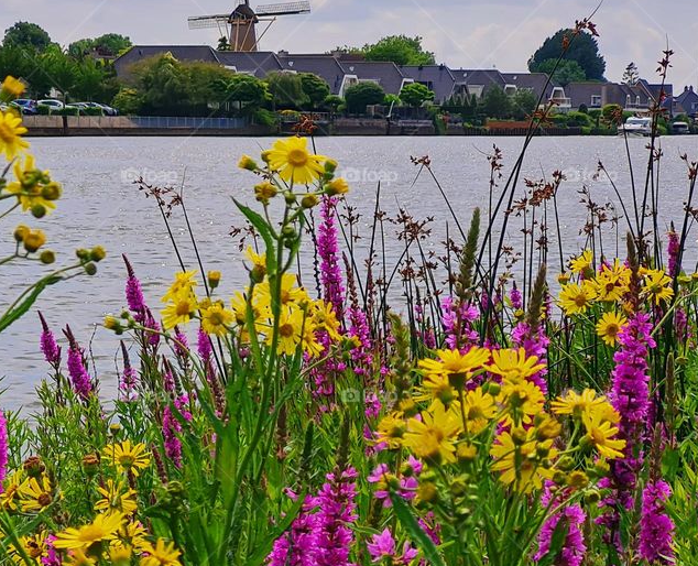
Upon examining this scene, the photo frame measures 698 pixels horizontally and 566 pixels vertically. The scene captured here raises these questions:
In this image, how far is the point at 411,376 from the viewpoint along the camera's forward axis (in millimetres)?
2527

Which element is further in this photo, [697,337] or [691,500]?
[697,337]

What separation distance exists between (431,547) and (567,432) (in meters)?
0.72

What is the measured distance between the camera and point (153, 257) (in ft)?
50.9

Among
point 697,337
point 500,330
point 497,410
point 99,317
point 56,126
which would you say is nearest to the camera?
point 497,410

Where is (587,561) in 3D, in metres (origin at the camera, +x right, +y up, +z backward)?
(0.50, -0.58, -2.33)

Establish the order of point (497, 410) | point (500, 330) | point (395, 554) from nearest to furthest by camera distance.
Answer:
point (497, 410), point (395, 554), point (500, 330)

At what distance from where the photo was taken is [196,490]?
2632mm

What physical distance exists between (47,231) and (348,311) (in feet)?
45.0

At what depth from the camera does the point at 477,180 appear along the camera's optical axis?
34.5 metres

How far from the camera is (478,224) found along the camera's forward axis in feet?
6.65

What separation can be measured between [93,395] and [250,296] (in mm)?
3019

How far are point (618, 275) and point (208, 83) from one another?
75.8 meters

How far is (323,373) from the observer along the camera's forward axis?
14.0ft

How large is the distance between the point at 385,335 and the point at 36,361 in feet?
16.0

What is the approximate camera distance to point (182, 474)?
129 inches

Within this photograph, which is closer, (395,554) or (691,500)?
(395,554)

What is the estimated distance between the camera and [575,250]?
49.2 ft

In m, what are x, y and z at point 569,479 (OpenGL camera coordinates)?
(0.32, -0.28, -1.62)

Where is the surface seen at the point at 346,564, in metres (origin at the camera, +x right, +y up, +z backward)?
(-0.01, -0.54, -2.13)

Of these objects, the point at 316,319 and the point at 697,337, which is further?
the point at 697,337

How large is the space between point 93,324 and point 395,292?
113 inches

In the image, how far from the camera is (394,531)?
252 centimetres
